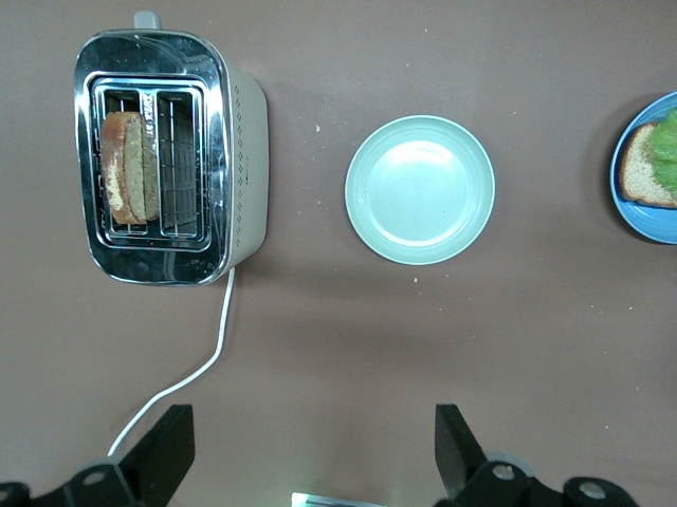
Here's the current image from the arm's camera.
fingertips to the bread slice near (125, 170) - 29.9 centimeters
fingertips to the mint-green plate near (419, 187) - 44.4 centimeters
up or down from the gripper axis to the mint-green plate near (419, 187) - up
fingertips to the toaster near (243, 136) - 34.6 centimeters
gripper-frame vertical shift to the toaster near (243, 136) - up by 16.7 centimeters
